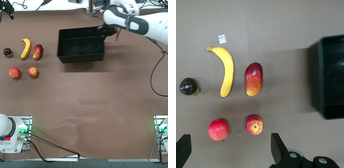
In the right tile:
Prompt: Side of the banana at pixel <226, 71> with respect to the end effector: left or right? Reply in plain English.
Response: To center on the banana at pixel <226, 71>, the arm must translate left.

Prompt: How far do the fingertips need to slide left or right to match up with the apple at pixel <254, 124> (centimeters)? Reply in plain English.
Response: For the fingers to line up with the apple at pixel <254, 124>, the hand should shift 6 cm to the right.

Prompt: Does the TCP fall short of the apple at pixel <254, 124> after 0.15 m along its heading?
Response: yep

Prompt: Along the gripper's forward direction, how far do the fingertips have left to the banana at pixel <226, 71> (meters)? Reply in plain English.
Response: Measured along the approach axis, the fingertips are short of the banana at pixel <226, 71> by 0.32 m.

